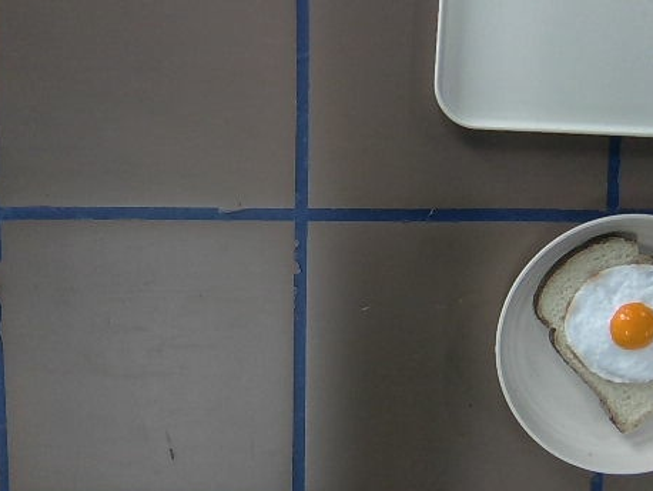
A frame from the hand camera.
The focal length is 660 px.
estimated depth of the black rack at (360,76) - Not in frame.
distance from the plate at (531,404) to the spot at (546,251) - 0.12 m.
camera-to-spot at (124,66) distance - 0.51 m.
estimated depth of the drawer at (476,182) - Not in view.
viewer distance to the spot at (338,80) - 0.51 m.
